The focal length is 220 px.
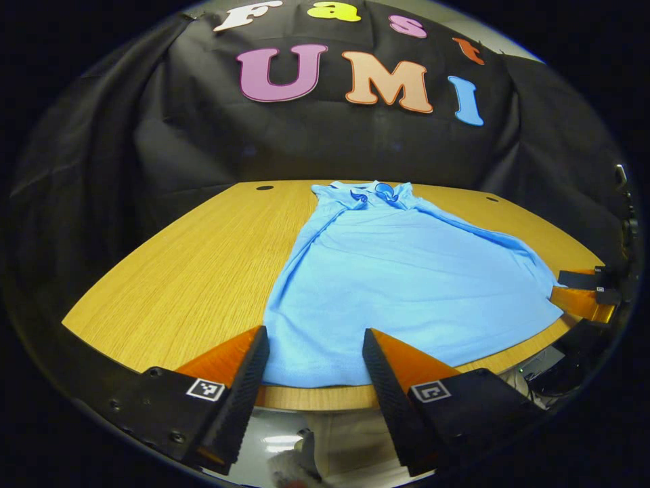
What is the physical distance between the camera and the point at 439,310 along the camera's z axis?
6.71 inches

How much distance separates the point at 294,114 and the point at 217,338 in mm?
731

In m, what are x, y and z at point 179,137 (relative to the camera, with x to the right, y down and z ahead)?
(-0.509, -0.433, 0.549)

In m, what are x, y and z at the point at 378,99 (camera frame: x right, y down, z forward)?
(0.187, -0.560, 0.565)

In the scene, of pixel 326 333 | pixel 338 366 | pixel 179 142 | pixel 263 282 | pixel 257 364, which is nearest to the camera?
pixel 257 364

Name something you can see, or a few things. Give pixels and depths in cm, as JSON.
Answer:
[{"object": "black cloth wall", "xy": [305, 146], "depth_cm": 66.0}, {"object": "blue shirt", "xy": [401, 285], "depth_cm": 20.7}, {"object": "tabletop", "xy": [190, 270], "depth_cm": 22.8}]

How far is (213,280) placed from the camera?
0.214 m

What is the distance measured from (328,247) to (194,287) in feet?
0.571

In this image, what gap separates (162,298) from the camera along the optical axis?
7.01 inches

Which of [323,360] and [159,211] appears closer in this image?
[323,360]

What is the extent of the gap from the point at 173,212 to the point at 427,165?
0.966 m

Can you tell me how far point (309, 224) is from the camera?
0.342 m

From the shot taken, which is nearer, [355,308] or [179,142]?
[355,308]

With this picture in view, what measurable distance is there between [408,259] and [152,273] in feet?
1.093

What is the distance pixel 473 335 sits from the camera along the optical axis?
0.138m

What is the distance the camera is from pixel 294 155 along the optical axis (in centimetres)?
67.7

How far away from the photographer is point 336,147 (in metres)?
0.665

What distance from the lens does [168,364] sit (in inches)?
4.25
